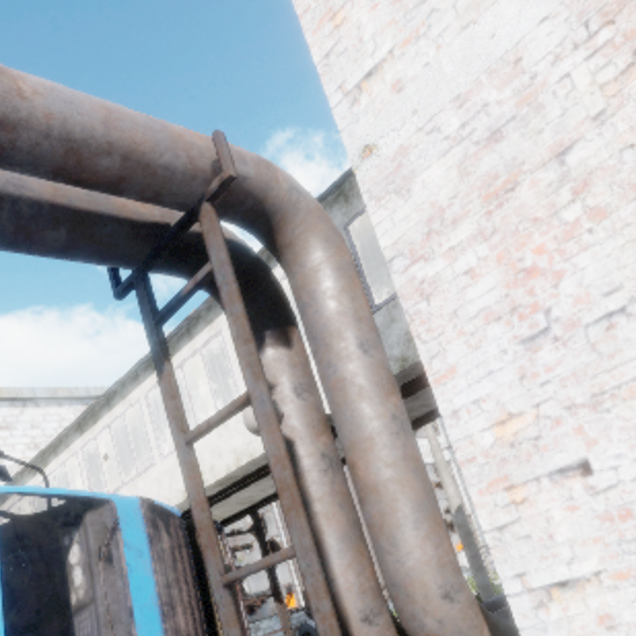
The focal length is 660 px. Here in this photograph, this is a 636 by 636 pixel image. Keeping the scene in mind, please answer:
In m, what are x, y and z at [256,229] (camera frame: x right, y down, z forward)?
(-0.47, -0.67, 5.58)

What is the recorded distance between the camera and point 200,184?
5035 mm

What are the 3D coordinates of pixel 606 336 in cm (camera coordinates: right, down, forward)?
(151, 11, 332)

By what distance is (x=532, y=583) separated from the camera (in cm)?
346

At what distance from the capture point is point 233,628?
14.8 feet

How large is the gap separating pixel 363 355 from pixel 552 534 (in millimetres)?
2163

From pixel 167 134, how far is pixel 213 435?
8461 millimetres

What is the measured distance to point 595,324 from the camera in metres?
3.37

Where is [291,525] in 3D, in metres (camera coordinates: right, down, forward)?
(-0.16, 1.36, 4.15)

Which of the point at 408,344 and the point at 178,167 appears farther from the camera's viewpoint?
the point at 408,344

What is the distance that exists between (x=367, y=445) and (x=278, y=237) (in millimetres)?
1862

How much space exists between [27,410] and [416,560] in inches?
827

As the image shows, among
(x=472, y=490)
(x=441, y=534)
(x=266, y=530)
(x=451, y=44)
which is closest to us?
(x=472, y=490)

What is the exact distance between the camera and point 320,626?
3.90 metres

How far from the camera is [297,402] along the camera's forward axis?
222 inches

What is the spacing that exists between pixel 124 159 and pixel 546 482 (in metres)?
3.35

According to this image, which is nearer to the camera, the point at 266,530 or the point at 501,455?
the point at 501,455

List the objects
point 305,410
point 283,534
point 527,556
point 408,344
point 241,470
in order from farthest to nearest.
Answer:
point 283,534, point 241,470, point 408,344, point 305,410, point 527,556

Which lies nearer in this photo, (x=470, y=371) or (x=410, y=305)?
(x=470, y=371)

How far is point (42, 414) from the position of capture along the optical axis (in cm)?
2302

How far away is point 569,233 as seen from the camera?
3.54 metres

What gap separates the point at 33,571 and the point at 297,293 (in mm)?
3146

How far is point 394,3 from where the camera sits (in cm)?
460
